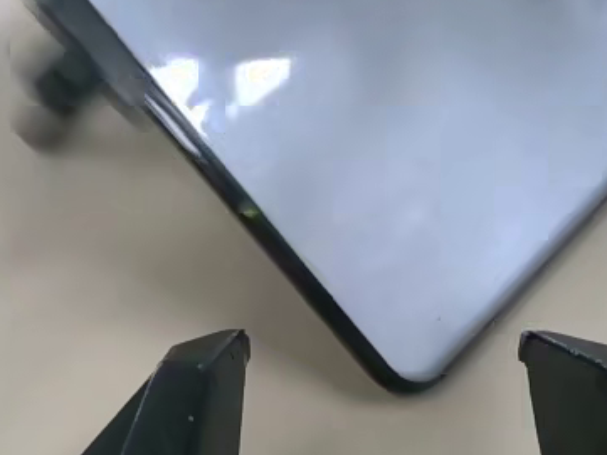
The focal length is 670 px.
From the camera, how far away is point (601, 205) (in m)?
0.188

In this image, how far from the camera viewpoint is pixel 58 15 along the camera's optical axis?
0.467 feet

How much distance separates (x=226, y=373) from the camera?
0.087 meters

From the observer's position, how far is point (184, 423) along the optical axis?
0.069m

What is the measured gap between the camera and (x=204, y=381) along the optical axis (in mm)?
76

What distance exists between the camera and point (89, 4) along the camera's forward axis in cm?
14.3

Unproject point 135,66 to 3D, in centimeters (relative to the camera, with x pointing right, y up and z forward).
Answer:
(-3.5, 3.4, 14.5)

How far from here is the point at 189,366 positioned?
78 millimetres

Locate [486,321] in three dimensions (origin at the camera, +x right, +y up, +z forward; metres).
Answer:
(0.048, -0.025, 0.169)

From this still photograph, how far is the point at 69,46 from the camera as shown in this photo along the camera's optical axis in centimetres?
14.3

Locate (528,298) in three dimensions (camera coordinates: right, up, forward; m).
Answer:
(0.062, -0.019, 0.178)

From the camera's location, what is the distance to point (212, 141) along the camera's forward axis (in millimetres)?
149
